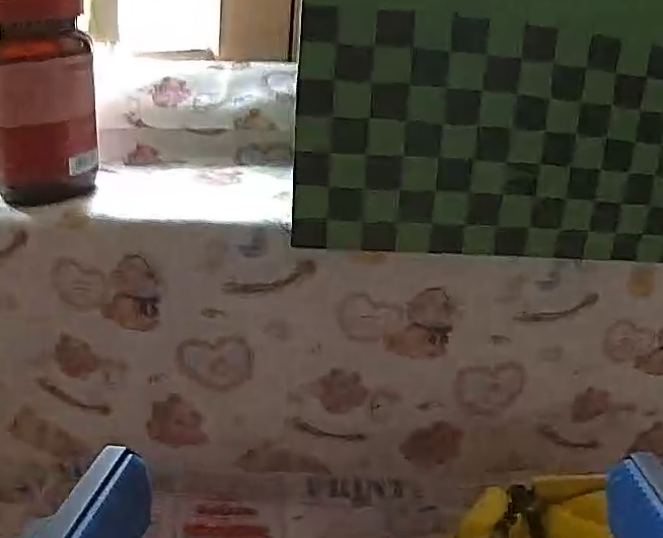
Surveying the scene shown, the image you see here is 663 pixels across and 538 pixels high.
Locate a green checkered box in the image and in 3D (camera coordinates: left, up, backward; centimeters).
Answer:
(510,125), at (-6.6, 5.4, -22.1)

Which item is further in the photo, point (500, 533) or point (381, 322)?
point (381, 322)

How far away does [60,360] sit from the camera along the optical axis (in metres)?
0.286

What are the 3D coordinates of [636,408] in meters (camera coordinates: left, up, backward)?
(-0.167, -0.077, -0.307)

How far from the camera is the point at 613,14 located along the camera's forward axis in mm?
202

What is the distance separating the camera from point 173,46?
400 mm

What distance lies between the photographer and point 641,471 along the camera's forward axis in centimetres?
9.5

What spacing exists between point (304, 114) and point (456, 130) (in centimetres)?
5.6

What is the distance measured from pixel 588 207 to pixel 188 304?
17.7 cm

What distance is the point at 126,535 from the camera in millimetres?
99

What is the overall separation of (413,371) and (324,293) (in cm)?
5.9

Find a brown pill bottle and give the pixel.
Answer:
[41, 99]

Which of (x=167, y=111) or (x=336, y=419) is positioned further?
(x=167, y=111)

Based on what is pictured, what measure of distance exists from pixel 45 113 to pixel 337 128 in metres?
0.144

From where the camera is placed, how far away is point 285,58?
38.1cm

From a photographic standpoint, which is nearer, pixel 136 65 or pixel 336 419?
pixel 336 419

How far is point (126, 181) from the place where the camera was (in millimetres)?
312

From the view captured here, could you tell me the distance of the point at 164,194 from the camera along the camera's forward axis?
0.961 ft

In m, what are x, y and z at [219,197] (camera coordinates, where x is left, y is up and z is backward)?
(0.053, 0.034, -0.290)
